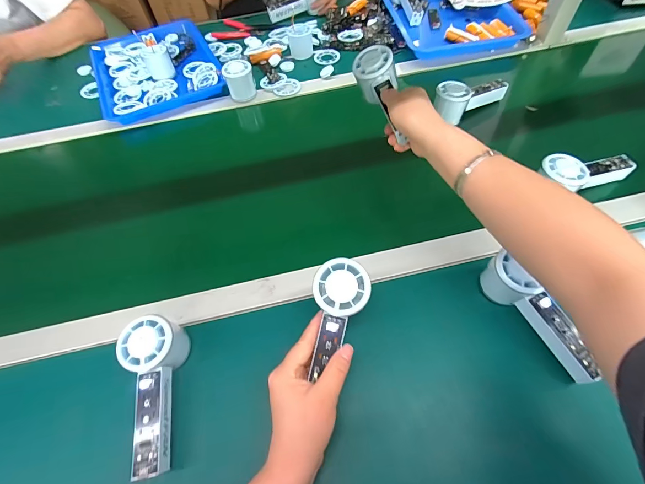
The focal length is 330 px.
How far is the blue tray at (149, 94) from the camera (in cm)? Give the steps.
Edge pixels: (97, 93), (219, 61)
Actual span: about 28.4 cm
Apparent span = sqrt((219 - 97)^2 + (93 - 61)^2) = 126 px
Depth = focal length * actual span / apparent span = 330 * 28.4 / 126 = 74.4 cm
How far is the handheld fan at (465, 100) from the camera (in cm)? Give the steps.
Edge pixels: (434, 99), (503, 98)
Actual span: about 12.2 cm
Apparent span = sqrt((503 - 434)^2 + (99 - 98)^2) = 69 px
Depth = focal length * actual span / apparent span = 330 * 12.2 / 69 = 58.3 cm
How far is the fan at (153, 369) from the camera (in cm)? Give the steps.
Edge pixels: (149, 315), (167, 471)
Actual span: about 17.3 cm
Apparent span = sqrt((167 - 149)^2 + (471 - 315)^2) = 157 px
Depth = focal length * actual span / apparent span = 330 * 17.3 / 157 = 36.4 cm
